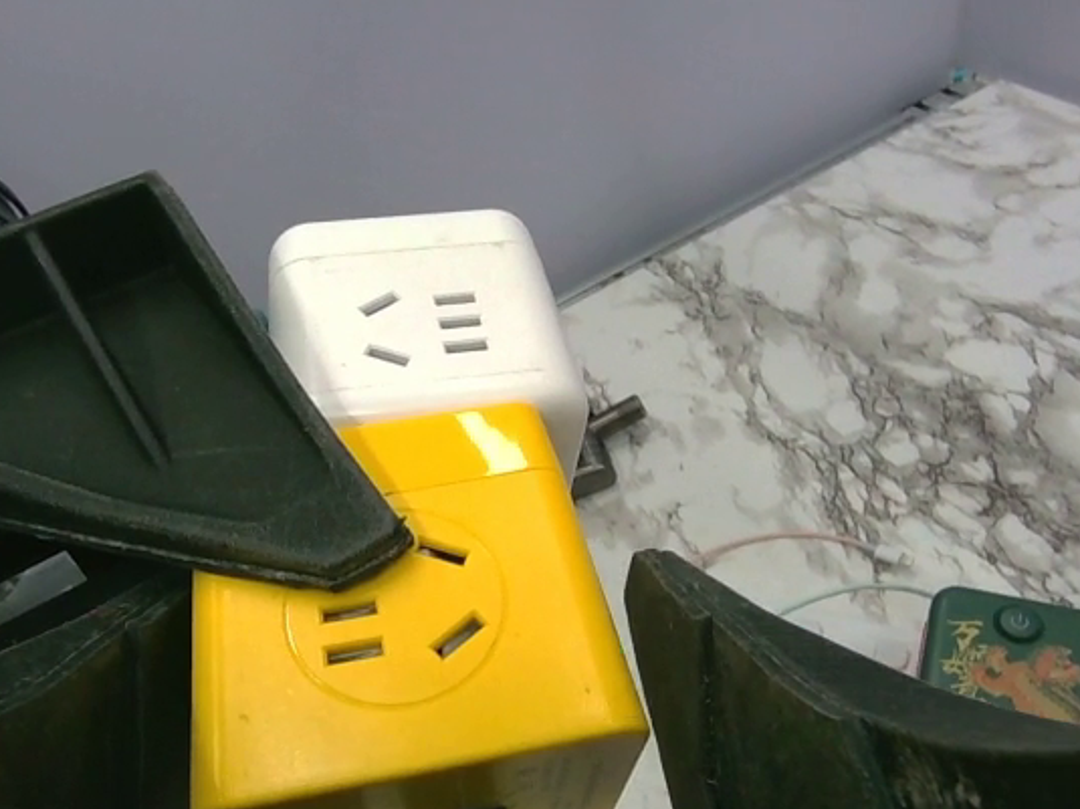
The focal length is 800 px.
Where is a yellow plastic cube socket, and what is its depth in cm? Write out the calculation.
Location: (406, 701)
Endpoints: (194, 694), (603, 603)
Size in the image = sqrt((603 - 194)^2 + (694 - 603)^2) = 419 px
Physical size ≈ 5.7 cm
Distance = focal length * physical size / size in the image = 800 * 5.7 / 419 = 10.9 cm
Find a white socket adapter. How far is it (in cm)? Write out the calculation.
Location: (414, 313)
Endpoints: (270, 285), (567, 352)
Size in the image = sqrt((567 - 270)^2 + (352 - 285)^2) = 304 px
Physical size ≈ 6.0 cm
Distance = focal length * physical size / size in the image = 800 * 6.0 / 304 = 15.8 cm
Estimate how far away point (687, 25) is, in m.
0.656
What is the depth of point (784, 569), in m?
0.493
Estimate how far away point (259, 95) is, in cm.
57.9
